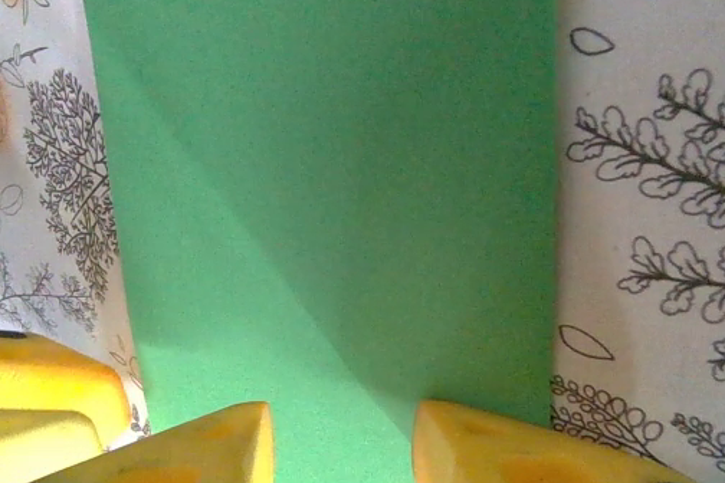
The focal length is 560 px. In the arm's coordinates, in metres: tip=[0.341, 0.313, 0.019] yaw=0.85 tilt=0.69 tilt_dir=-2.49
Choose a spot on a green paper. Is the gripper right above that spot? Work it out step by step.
Green paper: pixel (325, 42)
Spot straight below the gripper: (372, 409)
Offset right in the image ≈ -0.007 m
Offset up in the image ≈ 0.060 m
Image right, in the arm's axes = (cos(yaw), sin(yaw)) = (cos(0.85), sin(0.85)) = (0.660, 0.751)
Image up, in the arm's axes = (-sin(yaw), cos(yaw)) = (-0.751, 0.660)
Move = offset right * image right + offset up * image up = -0.007 * (0.660, 0.751) + 0.060 * (-0.751, 0.660) = (-0.050, 0.034) m
New position = tip + move = (0.341, 0.313) + (-0.050, 0.034) = (0.291, 0.347) m
Distance to move = sqrt((-0.050)^2 + 0.034^2) = 0.060 m
Lined up (within 0.02 m)? 0.060 >= 0.02, so no
